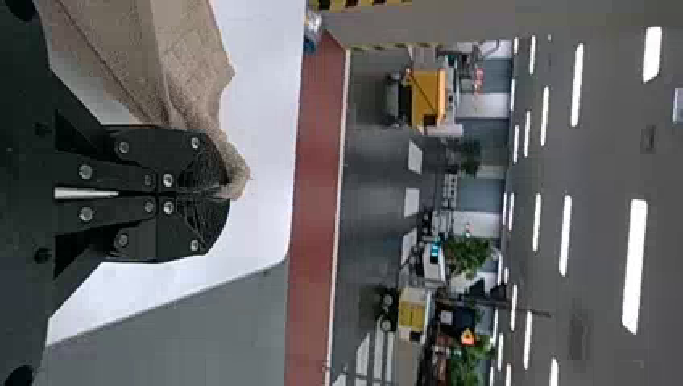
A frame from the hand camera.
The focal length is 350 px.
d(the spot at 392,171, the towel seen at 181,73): 519 cm
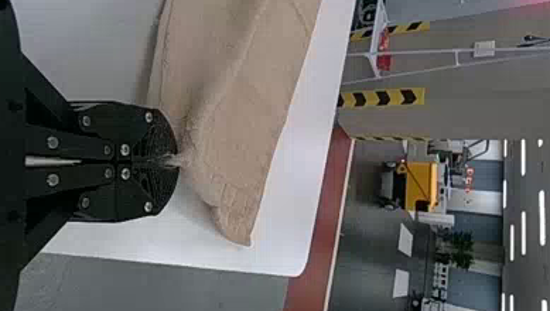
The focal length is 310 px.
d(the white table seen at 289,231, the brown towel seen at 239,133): 23 cm
